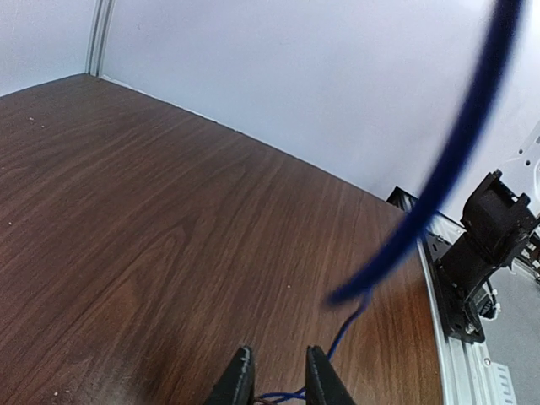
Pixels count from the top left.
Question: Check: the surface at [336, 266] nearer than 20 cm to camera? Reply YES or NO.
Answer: NO.

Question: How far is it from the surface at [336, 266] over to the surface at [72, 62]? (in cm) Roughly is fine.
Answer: Around 64 cm.

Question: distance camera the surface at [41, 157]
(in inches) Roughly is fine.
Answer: I'd estimate 9 in.

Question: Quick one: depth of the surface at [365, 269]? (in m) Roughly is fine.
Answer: About 0.29 m from the camera.

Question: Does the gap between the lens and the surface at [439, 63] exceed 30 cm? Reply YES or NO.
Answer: YES.

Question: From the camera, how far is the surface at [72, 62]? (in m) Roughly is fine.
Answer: The surface at [72, 62] sits about 0.44 m away.

